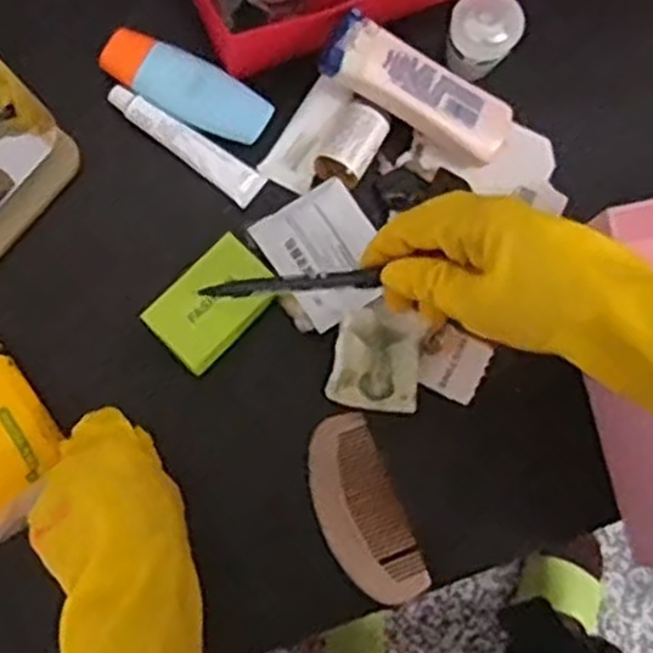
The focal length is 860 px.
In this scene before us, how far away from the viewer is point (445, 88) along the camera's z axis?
0.578 metres

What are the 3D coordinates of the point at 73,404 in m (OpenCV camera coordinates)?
(-0.167, 0.051, 0.557)

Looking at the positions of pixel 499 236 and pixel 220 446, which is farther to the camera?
pixel 220 446

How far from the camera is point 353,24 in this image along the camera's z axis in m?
0.555

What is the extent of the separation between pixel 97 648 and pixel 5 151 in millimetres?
774

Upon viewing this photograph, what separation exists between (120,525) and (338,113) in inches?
12.17

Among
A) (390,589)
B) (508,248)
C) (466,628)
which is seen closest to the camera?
(508,248)

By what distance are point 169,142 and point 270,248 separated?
109mm

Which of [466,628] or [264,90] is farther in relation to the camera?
[466,628]

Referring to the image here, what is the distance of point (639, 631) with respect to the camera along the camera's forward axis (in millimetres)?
1265

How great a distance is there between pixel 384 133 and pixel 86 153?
0.687 ft

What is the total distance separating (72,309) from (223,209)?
12.5cm

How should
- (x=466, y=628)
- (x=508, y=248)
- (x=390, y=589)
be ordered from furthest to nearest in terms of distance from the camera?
(x=466, y=628) → (x=390, y=589) → (x=508, y=248)

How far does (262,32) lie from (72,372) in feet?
0.859

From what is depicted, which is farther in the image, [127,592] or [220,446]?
[220,446]

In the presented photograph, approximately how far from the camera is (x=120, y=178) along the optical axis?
1.938ft

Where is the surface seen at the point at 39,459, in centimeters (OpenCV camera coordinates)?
(-17.1, 7.8, 50.4)

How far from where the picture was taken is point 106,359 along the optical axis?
56.9 centimetres

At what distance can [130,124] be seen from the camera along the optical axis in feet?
1.935

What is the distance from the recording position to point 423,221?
436 mm

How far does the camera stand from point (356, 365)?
0.553 meters

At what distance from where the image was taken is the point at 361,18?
56.0 cm

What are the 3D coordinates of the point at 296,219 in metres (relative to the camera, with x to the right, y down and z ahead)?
(-0.021, -0.071, 0.564)
